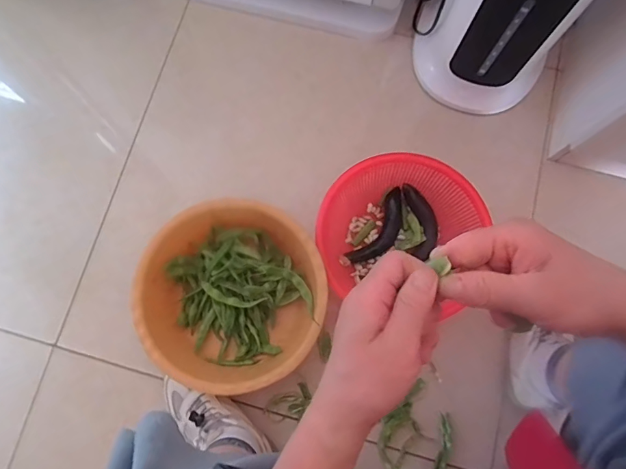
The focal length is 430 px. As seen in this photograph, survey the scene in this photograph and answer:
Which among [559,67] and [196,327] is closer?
[196,327]

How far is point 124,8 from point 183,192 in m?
0.422

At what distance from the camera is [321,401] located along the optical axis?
0.899 feet

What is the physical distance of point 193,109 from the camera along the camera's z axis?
2.812 feet

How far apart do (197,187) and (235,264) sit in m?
0.202

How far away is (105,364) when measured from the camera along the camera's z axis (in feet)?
2.438

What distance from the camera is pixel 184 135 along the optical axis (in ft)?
2.785

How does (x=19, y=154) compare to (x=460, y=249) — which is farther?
(x=19, y=154)

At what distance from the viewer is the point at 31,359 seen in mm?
736

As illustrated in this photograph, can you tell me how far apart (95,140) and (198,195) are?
24.6cm

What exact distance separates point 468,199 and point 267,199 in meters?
0.366

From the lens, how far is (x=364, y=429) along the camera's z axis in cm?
26.5

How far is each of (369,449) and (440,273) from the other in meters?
0.523

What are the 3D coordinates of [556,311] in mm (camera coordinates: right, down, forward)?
(145, 46, 261)

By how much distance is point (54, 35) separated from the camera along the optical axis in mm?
840

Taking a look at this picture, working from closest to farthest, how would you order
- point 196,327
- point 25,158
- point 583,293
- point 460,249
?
1. point 583,293
2. point 460,249
3. point 196,327
4. point 25,158

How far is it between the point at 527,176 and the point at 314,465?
763 millimetres

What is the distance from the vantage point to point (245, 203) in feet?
2.330

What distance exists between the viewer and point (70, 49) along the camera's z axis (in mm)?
861

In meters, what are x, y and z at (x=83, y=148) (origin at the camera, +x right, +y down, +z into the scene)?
(-0.466, -0.174, 0.844)

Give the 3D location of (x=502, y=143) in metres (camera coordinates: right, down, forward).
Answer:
(0.368, -0.177, 0.843)

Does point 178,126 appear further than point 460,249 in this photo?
Yes

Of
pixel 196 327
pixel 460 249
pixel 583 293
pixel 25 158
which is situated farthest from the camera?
pixel 25 158
